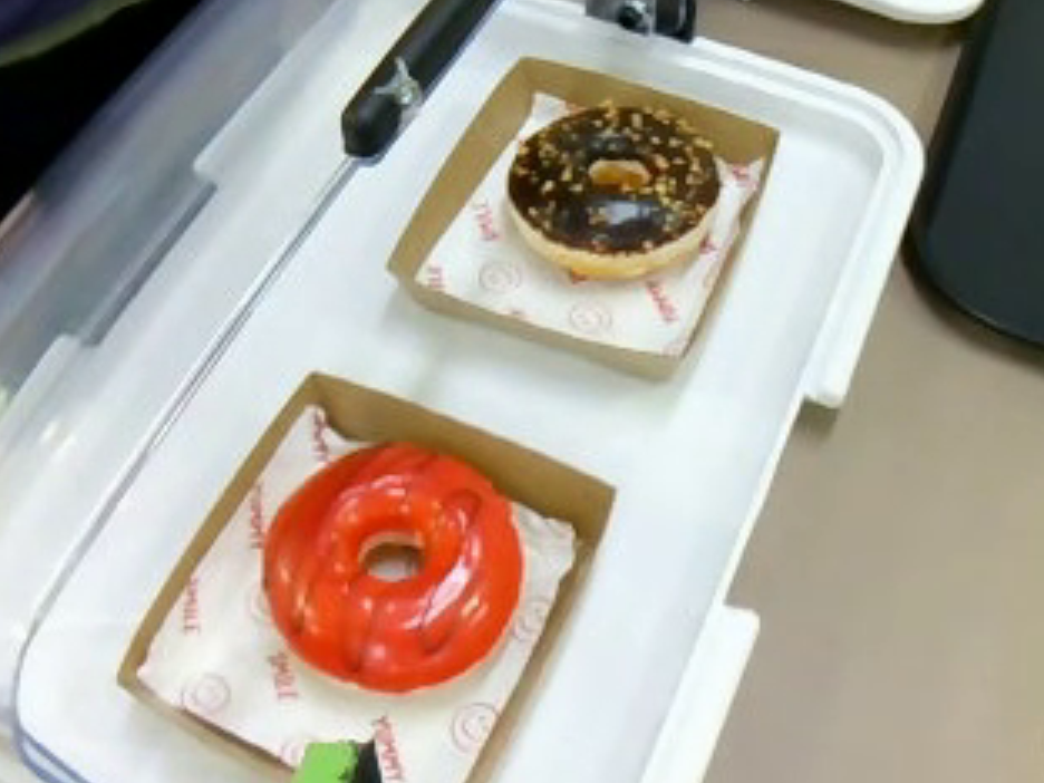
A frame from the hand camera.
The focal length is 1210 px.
### is the red-glazed donut over 4.3 centimetres wide
Yes

### How far off is the red-glazed donut from whoever took this picture? Reply in plain English.
Somewhere near 39.5 centimetres.

